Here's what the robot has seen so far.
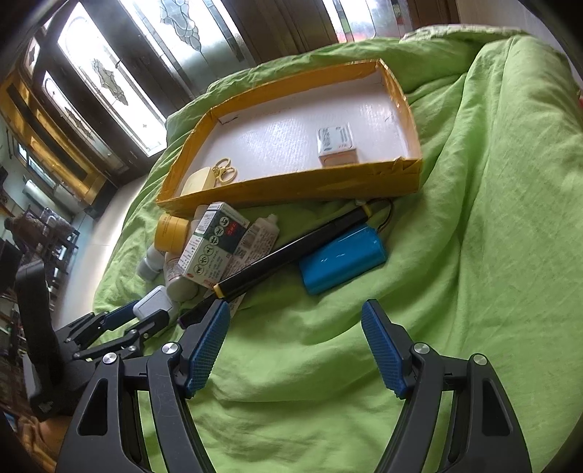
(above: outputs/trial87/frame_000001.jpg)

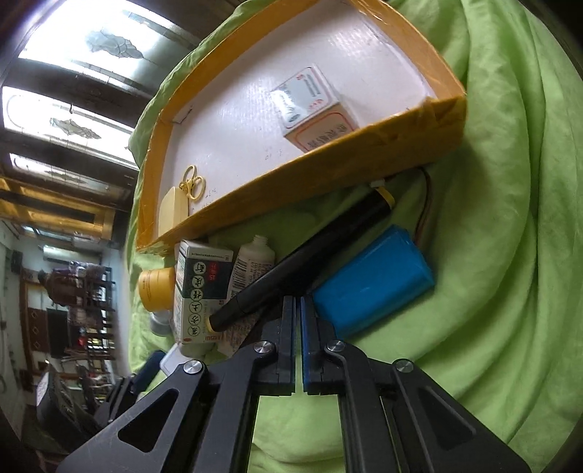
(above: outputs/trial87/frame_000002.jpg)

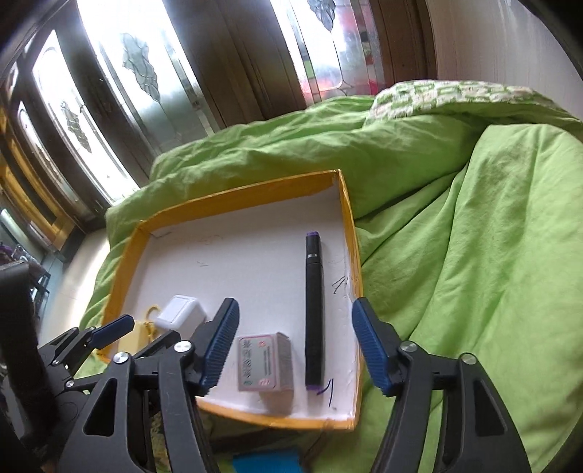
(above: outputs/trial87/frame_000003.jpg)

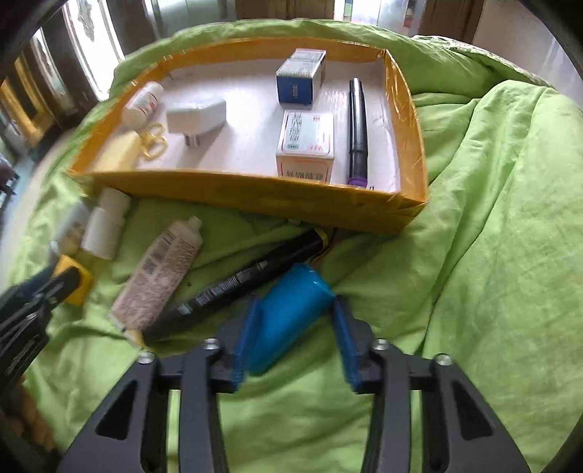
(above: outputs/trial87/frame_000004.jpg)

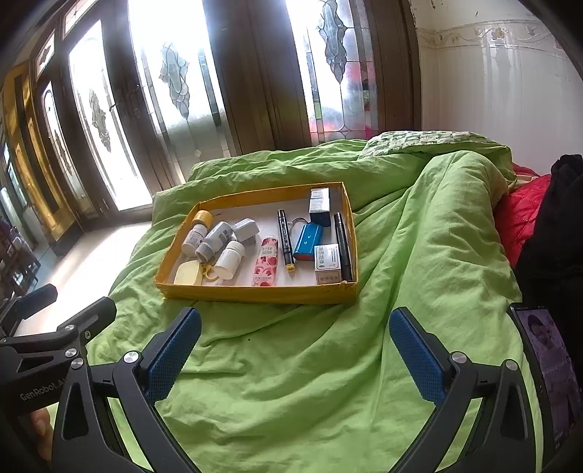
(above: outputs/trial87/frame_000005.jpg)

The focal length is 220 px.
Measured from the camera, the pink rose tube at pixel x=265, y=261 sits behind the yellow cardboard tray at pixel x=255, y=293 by 5.7 centimetres.
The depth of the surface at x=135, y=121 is 99.8 centimetres.
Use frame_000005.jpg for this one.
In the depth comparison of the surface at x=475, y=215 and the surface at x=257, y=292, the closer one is the surface at x=475, y=215.
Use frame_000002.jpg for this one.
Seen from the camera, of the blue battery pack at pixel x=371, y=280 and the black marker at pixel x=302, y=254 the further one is the black marker.
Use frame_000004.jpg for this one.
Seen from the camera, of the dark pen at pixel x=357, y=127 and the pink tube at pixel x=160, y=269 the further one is the dark pen.
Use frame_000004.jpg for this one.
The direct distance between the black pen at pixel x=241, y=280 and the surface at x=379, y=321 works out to 8.2 centimetres.
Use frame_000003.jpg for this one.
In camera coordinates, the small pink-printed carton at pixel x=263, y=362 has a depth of 14.3 centimetres.
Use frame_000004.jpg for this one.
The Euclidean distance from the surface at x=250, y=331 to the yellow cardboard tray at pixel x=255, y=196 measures 7.4 centimetres.
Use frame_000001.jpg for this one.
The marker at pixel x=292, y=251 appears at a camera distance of 17.8 centimetres.
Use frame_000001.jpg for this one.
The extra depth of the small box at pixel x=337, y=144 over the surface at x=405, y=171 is 3.2 centimetres.
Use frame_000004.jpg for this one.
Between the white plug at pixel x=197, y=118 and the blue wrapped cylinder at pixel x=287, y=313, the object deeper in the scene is the white plug.
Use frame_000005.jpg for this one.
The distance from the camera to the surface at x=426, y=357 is 6.7 centimetres.
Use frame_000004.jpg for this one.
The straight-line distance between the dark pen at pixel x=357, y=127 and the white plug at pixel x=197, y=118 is 12.6 centimetres.
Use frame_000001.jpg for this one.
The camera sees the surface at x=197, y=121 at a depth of 38.1 centimetres.
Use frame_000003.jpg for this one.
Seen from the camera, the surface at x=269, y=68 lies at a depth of 67.2 centimetres.
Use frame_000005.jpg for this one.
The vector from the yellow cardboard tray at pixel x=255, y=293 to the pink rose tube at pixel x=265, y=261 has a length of 6.8 centimetres.
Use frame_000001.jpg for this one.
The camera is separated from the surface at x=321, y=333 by 15.3 centimetres.
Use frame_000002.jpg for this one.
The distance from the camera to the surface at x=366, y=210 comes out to 11.0 centimetres.
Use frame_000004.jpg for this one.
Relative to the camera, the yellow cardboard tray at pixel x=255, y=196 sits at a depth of 12.5 centimetres.
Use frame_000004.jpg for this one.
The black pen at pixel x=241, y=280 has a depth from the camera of 12.8 centimetres.
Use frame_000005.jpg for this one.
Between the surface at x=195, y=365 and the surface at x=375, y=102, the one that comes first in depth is the surface at x=195, y=365.
